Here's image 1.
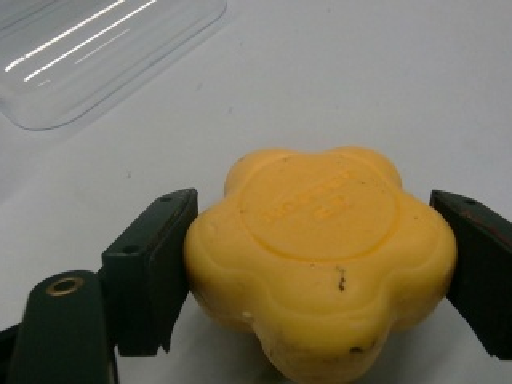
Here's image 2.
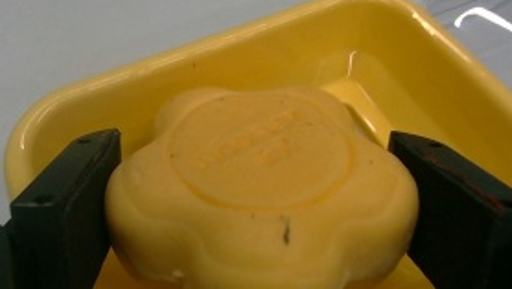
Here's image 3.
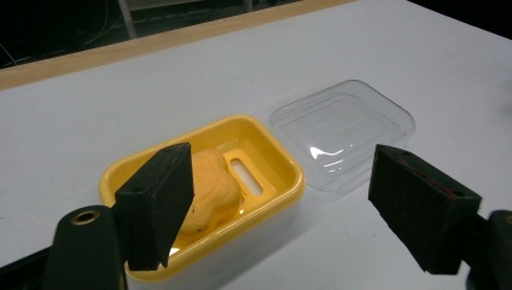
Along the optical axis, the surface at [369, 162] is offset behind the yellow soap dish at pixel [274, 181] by 3.3 centimeters.
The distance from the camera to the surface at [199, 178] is 17.1 centimeters.
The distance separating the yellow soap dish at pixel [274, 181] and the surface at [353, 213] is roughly 6.7 centimeters.
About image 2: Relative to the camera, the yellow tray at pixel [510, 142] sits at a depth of 11.4 centimeters.
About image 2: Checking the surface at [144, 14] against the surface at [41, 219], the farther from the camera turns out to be the surface at [144, 14].
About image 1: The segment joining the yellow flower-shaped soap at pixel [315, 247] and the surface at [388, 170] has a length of 3.0 centimeters.
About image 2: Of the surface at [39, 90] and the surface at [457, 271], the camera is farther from the surface at [39, 90].
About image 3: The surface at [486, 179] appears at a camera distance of 23.5 centimeters.
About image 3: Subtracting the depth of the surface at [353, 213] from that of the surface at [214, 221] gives -4.5 centimeters.
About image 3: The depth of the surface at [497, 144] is 26.5 centimeters.
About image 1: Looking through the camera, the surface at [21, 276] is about 12.5 centimeters away.
